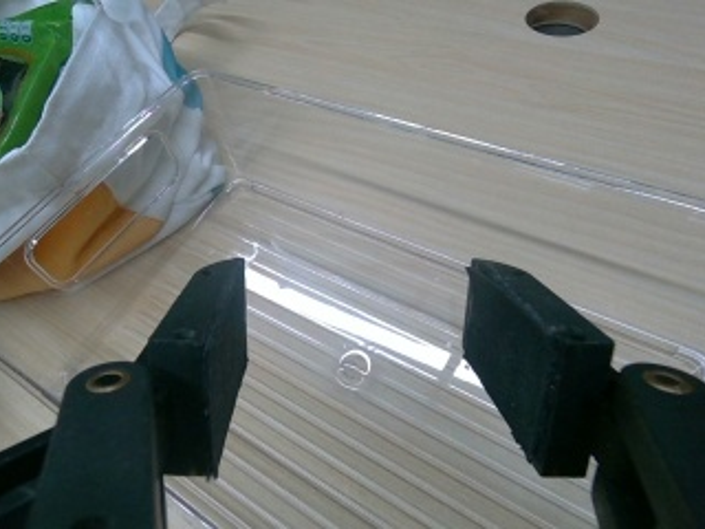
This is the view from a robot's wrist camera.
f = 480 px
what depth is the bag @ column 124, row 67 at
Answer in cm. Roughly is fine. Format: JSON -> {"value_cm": 22}
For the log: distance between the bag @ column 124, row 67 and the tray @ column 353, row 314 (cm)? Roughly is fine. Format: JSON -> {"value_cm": 16}
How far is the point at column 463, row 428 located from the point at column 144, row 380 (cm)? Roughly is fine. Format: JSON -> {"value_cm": 16}
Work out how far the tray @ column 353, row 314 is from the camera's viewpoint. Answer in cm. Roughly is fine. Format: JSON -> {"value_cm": 23}
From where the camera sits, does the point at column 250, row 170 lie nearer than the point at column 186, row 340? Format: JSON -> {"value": false}
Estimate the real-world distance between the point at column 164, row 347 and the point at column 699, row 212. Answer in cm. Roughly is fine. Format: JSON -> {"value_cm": 27}
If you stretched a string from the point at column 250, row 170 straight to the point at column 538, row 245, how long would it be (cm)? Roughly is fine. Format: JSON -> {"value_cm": 17}
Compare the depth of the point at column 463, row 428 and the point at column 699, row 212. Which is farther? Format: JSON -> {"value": "point at column 699, row 212"}
